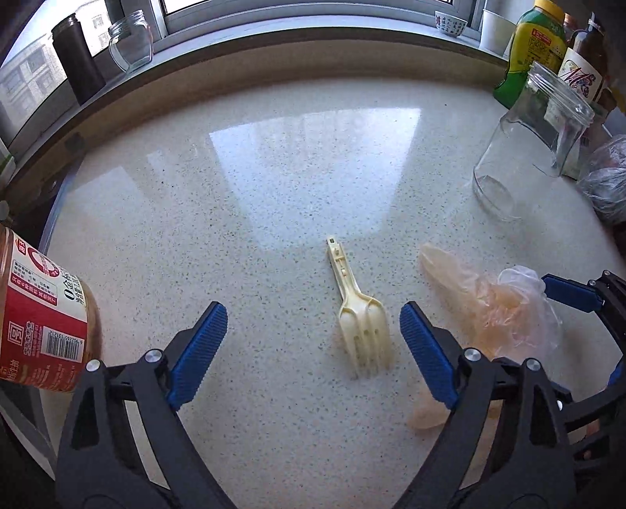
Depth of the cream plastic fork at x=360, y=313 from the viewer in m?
0.111m
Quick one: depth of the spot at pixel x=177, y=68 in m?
0.202m
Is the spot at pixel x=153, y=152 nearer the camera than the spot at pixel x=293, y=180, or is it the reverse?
The spot at pixel x=293, y=180
